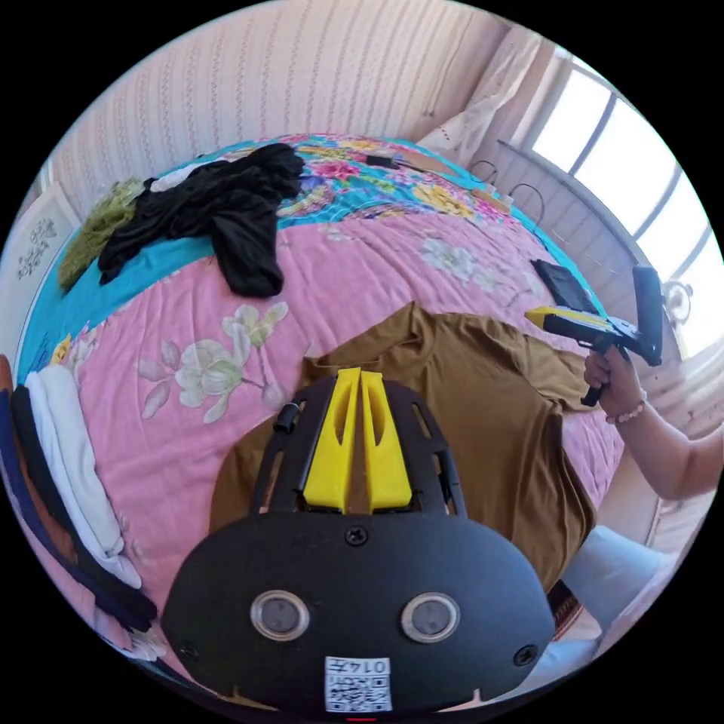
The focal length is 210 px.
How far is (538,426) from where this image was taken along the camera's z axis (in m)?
0.263

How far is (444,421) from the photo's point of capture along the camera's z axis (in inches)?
10.04

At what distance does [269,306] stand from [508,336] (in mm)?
401

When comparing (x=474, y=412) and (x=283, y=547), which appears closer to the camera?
(x=283, y=547)

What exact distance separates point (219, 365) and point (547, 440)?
1.606ft

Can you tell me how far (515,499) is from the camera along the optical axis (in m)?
0.219

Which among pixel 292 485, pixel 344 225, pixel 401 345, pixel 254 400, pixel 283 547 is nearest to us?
pixel 283 547

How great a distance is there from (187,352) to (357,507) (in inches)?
11.01

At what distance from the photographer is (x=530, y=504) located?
0.215 meters

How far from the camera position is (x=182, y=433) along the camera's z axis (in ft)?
0.598

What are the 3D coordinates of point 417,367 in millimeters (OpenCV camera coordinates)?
(69, -3, 271)

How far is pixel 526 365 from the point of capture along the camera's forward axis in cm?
31.7

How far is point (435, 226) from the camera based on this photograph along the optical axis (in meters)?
0.435

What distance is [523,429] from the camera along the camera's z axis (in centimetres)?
26.2

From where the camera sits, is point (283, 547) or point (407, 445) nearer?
point (283, 547)

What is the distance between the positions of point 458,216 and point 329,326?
57.7 centimetres

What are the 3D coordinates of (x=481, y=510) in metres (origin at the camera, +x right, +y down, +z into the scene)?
(0.153, 0.183, 0.215)

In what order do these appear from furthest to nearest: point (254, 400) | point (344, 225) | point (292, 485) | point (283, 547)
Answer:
point (344, 225) → point (254, 400) → point (292, 485) → point (283, 547)

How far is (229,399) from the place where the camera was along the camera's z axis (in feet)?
0.695

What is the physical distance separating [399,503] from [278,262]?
0.347 m

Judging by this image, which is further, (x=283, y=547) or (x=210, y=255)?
(x=210, y=255)

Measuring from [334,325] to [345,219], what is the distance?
0.289 metres

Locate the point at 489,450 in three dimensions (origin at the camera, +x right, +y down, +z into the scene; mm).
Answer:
(171, 110, 249)
